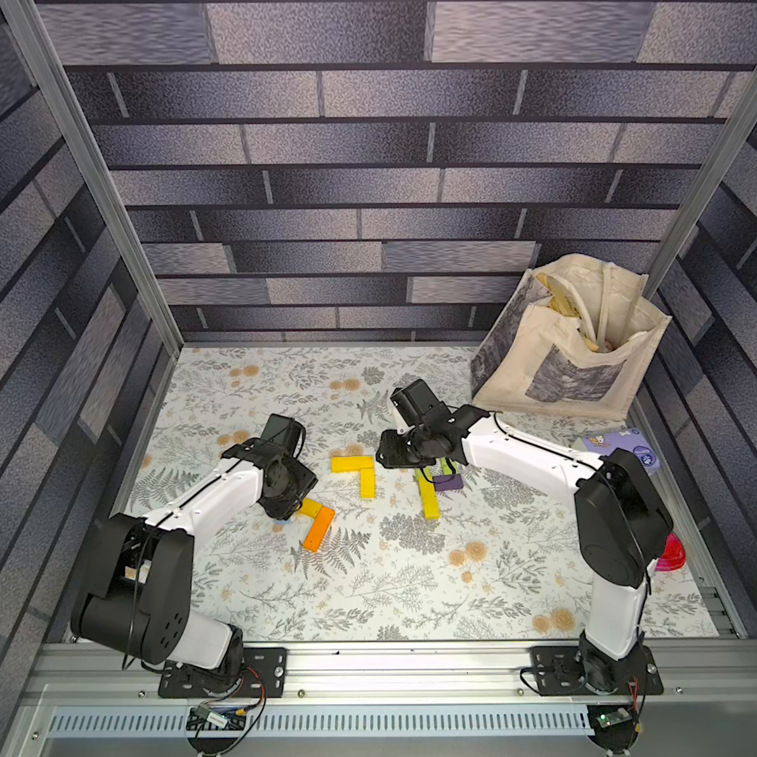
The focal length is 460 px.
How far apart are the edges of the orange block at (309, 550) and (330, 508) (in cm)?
8.8
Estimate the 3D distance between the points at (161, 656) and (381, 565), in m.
0.483
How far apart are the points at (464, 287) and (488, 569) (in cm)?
65.2
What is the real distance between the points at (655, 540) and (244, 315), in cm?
101.3
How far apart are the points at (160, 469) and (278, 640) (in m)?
0.443
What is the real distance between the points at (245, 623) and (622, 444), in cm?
82.1
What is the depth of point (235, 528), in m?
0.917
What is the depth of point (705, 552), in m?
0.935
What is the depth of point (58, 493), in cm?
81.2
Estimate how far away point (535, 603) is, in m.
0.825
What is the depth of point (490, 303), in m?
1.156
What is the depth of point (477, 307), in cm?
119.5
